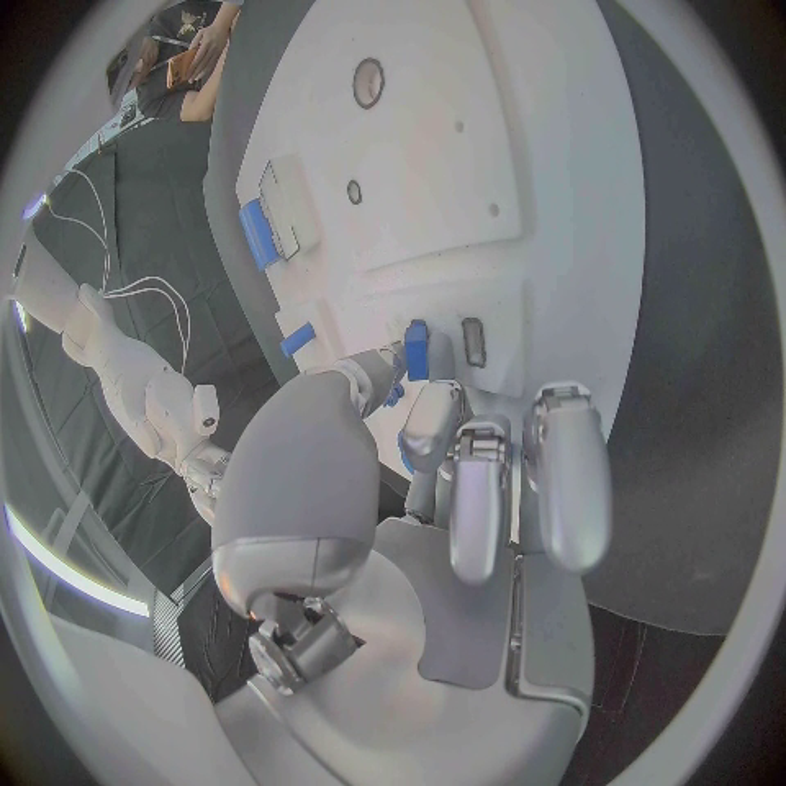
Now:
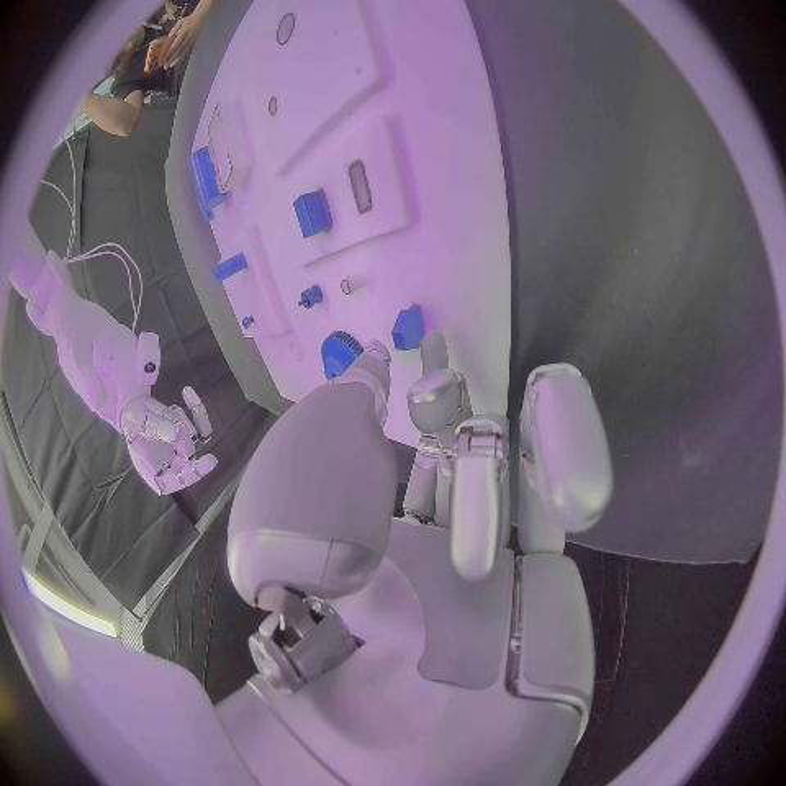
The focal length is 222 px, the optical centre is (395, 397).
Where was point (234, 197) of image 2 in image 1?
[298, 264]
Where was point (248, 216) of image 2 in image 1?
[315, 288]
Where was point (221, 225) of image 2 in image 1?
[280, 278]
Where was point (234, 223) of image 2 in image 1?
[297, 286]
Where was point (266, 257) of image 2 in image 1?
[338, 336]
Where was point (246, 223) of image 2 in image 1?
[313, 293]
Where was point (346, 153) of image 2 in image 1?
[461, 304]
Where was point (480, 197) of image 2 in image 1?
[593, 399]
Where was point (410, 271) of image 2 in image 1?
[508, 421]
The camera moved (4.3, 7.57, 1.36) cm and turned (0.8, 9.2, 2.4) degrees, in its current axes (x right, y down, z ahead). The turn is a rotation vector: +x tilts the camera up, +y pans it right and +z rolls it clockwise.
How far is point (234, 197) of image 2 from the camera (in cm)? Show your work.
In image 1: (298, 264)
Lens distortion: too large to triangulate
Estimated depth ≈ 17.5 cm
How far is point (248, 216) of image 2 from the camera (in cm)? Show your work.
In image 1: (315, 288)
Lens distortion: too large to triangulate
Estimated depth ≈ 18.1 cm
